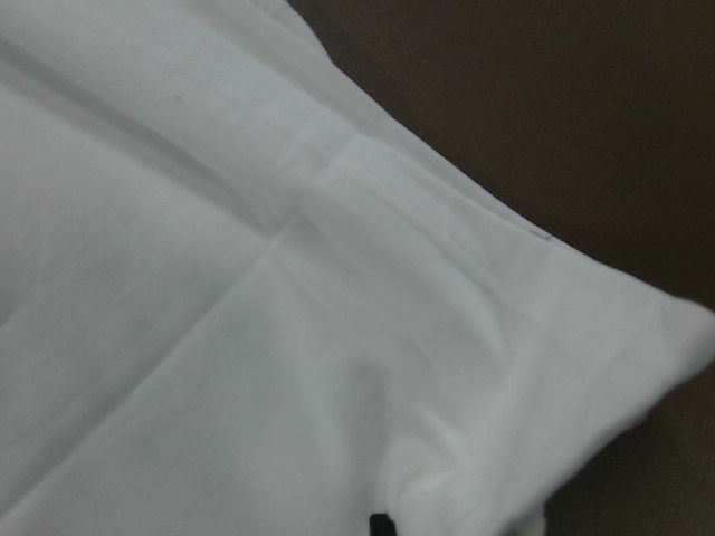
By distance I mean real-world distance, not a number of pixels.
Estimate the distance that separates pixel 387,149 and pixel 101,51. 3.9 inches.
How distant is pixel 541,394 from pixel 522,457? 0.8 inches.
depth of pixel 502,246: 6.6 inches.
